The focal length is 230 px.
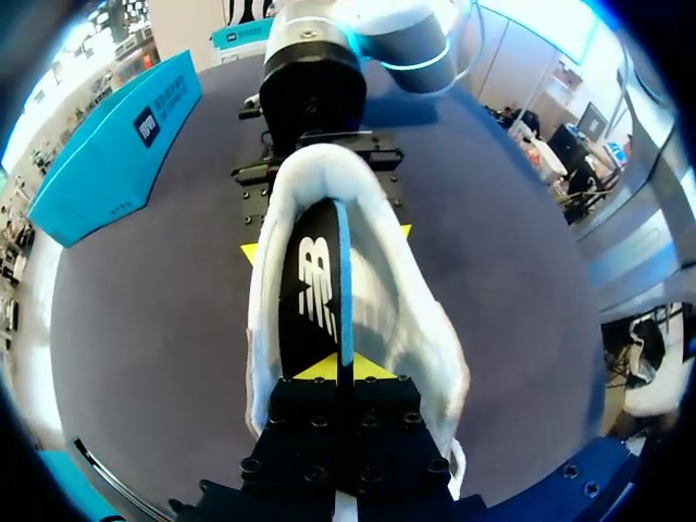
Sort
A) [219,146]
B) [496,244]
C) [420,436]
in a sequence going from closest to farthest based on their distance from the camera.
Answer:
[420,436], [496,244], [219,146]

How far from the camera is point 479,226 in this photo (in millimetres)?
226

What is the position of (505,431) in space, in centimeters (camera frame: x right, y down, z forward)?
(15.7, 16.3, 14.1)

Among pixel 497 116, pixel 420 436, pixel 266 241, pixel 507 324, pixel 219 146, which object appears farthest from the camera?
pixel 497 116

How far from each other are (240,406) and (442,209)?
0.273 m

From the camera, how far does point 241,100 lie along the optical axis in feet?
1.046

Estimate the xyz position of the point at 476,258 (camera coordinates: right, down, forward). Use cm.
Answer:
(13.5, -0.8, 21.0)

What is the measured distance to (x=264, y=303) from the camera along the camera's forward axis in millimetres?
103

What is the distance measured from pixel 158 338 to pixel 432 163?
0.371 metres

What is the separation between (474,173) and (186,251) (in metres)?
0.365

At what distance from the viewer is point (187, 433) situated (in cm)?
12.9

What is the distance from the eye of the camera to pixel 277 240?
0.359ft

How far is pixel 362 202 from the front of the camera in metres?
0.112

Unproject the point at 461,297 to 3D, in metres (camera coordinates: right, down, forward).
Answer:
(0.107, 0.029, 0.194)

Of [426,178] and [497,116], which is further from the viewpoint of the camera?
[497,116]

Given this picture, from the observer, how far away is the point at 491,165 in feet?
0.896

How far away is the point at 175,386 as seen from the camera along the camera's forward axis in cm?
14.6

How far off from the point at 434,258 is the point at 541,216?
0.219 meters

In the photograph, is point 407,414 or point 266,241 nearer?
point 407,414

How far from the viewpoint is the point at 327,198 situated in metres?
0.110

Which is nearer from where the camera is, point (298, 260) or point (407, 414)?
point (407, 414)

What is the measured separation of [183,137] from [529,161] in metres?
0.630
